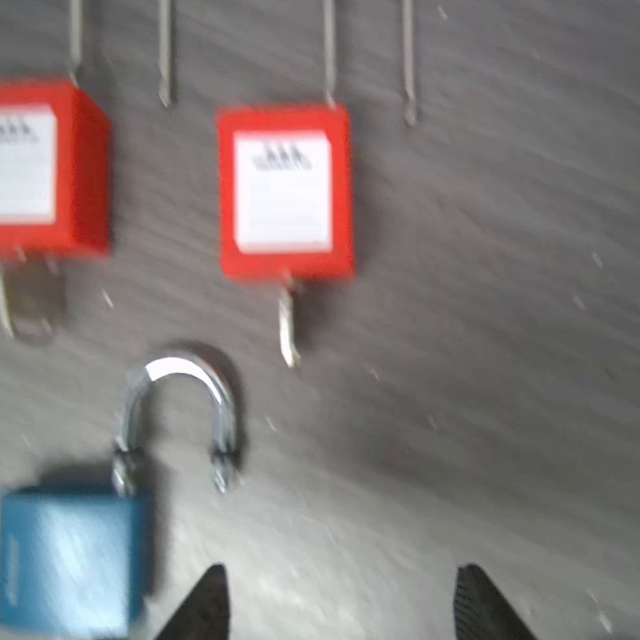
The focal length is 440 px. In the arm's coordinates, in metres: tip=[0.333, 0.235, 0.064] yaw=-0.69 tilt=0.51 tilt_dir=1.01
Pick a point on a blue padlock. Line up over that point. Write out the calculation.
Blue padlock: pixel (73, 560)
Spot straight below the gripper: (352, 502)
Offset right in the image ≈ -0.083 m
Offset up in the image ≈ -0.013 m
Image right, in the arm's axes = (cos(yaw), sin(yaw)) = (cos(-0.69), sin(-0.69)) = (0.771, -0.637)
Image up, in the arm's axes = (-sin(yaw), cos(yaw)) = (0.637, 0.771)
Move = offset right * image right + offset up * image up = -0.083 * (0.771, -0.637) + (-0.013) * (0.637, 0.771) = (-0.072, 0.043) m
New position = tip + move = (0.333, 0.235) + (-0.072, 0.043) = (0.261, 0.278) m
Length of the move = sqrt((-0.072)^2 + 0.043^2) = 0.084 m
Lined up already (within 0.02 m)? 0.084 >= 0.02, so no
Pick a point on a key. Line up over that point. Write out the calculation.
Key: pixel (30, 300)
Spot straight below the gripper: (352, 502)
Offset right in the image ≈ -0.107 m
Offset up in the image ≈ 0.064 m
Image right, in the arm's axes = (cos(yaw), sin(yaw)) = (cos(-0.69), sin(-0.69)) = (0.771, -0.637)
Image up, in the arm's axes = (-sin(yaw), cos(yaw)) = (0.637, 0.771)
Move = offset right * image right + offset up * image up = -0.107 * (0.771, -0.637) + 0.064 * (0.637, 0.771) = (-0.042, 0.118) m
New position = tip + move = (0.333, 0.235) + (-0.042, 0.118) = (0.291, 0.353) m
Length of the move = sqrt((-0.042)^2 + 0.118^2) = 0.125 m
Lined up already (within 0.02 m)? 0.125 >= 0.02, so no
